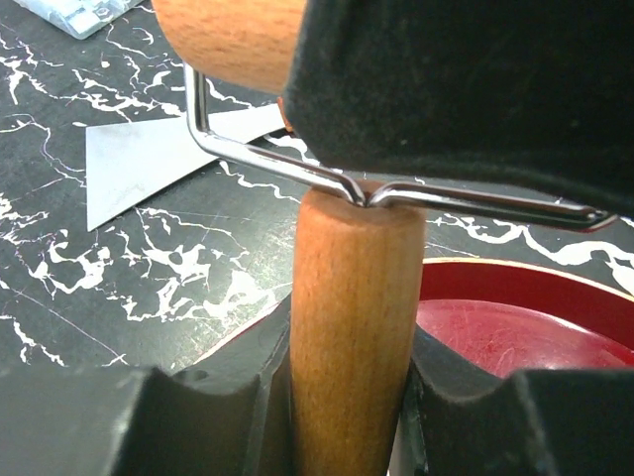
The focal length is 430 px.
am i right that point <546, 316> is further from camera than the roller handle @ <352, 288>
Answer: yep
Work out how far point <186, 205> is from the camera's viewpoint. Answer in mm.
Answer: 253mm from the camera.
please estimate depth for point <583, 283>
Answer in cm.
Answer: 17.7cm, roughly.
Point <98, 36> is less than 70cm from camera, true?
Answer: yep
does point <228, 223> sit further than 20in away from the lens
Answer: nope
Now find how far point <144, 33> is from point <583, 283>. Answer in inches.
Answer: roughly 13.6in
